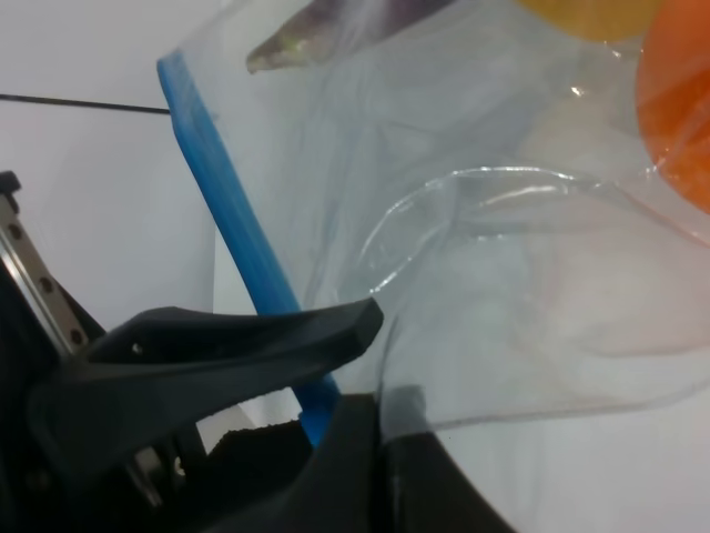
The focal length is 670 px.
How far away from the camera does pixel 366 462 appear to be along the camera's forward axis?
0.301ft

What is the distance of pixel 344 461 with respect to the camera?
0.092 m

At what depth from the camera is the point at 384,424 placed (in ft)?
0.335

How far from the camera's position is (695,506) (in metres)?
0.257

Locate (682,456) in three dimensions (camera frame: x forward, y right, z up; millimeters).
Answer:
(260, 127, -72)

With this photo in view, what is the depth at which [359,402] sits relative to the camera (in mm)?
111

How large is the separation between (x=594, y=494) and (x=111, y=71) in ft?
2.104

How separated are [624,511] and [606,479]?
0.014m

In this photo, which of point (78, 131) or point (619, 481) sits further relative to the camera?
point (78, 131)

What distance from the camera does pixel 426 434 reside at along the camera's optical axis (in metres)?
0.099

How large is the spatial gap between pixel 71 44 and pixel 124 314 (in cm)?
30.6

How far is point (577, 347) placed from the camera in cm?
29.9

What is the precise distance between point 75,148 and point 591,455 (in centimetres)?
63.0

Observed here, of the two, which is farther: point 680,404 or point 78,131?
point 78,131

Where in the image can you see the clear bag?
[500,278]

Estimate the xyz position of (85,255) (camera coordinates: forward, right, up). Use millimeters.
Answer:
(764, -303, 17)

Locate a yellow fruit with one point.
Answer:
(588, 12)

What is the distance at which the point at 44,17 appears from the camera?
2.234 feet
